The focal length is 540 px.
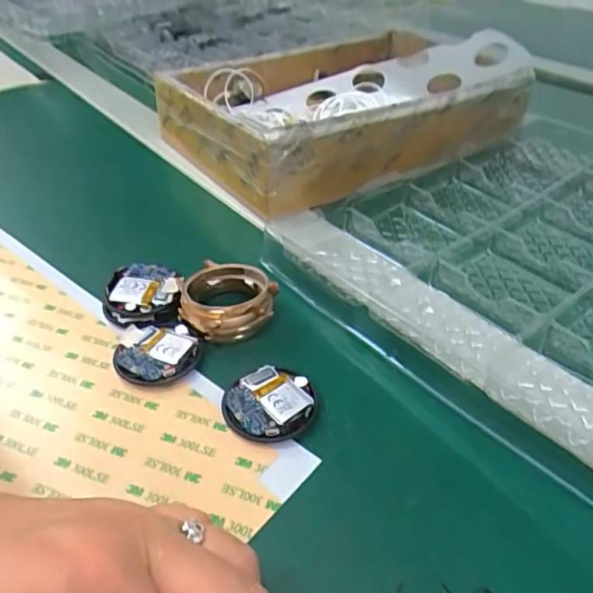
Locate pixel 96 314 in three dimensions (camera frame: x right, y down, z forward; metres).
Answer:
(-0.111, 0.010, 0.298)

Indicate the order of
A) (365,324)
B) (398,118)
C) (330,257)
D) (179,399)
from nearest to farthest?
1. (179,399)
2. (365,324)
3. (330,257)
4. (398,118)

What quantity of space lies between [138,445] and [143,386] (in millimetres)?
32

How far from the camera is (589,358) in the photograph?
271 millimetres

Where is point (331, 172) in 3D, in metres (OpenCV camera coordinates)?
(0.024, -0.087, 0.378)

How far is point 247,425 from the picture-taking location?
0.763 ft

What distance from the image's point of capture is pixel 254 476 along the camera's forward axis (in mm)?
220

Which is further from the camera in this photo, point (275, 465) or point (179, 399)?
point (179, 399)

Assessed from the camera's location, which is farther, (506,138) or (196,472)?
(506,138)

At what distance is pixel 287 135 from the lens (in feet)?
1.13

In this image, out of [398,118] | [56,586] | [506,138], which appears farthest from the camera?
[506,138]

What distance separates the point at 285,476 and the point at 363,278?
13.6cm

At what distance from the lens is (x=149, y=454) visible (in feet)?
0.75

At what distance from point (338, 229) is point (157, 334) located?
14.2 cm

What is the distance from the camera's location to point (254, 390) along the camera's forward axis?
0.25 m

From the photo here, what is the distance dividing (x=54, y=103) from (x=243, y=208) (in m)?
0.34

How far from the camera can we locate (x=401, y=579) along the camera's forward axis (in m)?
0.19

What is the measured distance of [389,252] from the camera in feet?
1.11

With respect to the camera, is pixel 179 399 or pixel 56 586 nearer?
pixel 56 586

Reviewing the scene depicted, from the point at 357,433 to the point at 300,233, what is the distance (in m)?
0.16

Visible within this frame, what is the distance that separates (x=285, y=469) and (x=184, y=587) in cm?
8.1

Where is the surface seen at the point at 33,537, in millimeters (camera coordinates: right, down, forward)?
(-68, 62, 138)

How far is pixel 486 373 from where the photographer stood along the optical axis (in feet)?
0.84
